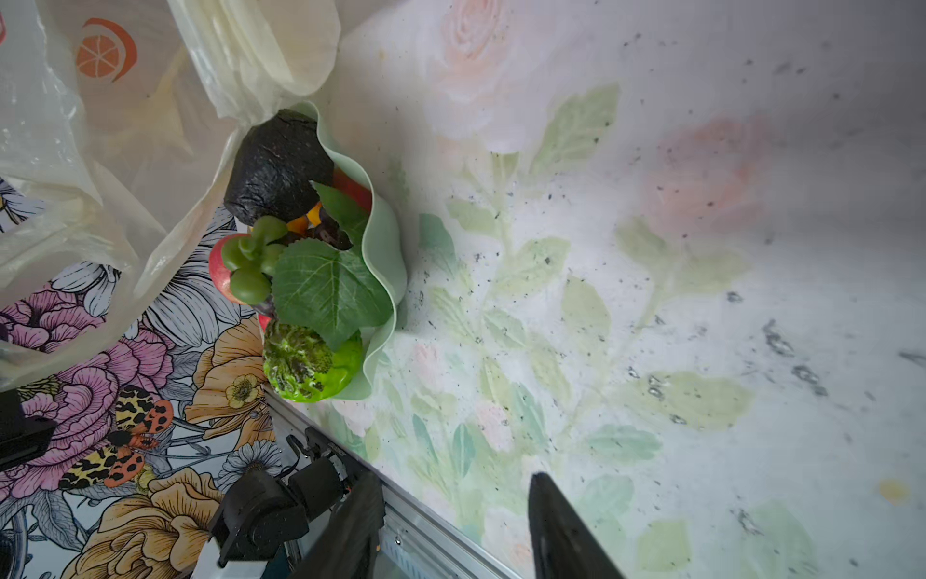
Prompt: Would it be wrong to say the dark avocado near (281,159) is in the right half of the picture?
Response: Yes.

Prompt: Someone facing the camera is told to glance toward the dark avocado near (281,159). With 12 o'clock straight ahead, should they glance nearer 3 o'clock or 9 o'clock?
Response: 3 o'clock.

